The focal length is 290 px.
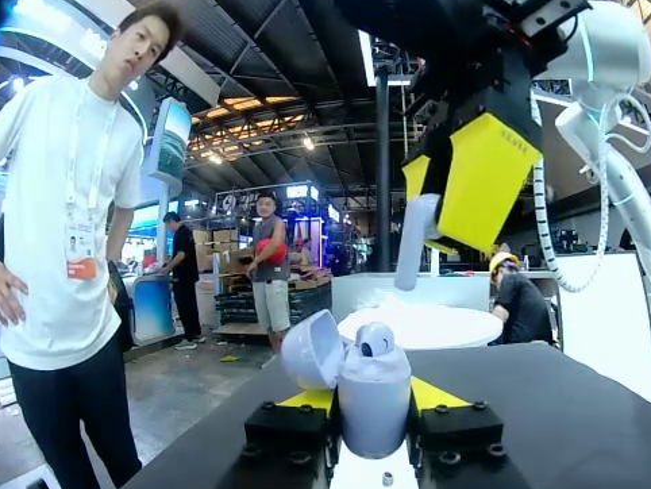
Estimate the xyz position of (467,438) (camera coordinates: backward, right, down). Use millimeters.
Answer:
(-60, 39, 55)

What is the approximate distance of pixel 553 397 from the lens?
27.8 cm

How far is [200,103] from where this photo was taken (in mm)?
3327

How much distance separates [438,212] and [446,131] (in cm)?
4.2

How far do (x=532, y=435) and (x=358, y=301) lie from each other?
120.4cm

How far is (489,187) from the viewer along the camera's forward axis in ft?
0.236

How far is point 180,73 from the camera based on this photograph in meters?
2.738

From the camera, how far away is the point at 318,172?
6.133 metres

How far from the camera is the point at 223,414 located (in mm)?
342

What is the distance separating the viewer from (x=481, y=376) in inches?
16.44

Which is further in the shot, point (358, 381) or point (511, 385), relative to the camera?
point (511, 385)

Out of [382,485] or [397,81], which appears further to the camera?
[397,81]

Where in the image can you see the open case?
(358, 372)

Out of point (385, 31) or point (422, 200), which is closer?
point (422, 200)

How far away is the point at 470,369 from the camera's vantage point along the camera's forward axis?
1.503ft

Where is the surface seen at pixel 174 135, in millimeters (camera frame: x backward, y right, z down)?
(-2950, -1876, -1340)

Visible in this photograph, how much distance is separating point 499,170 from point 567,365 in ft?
1.910

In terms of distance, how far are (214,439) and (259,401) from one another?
0.419 feet
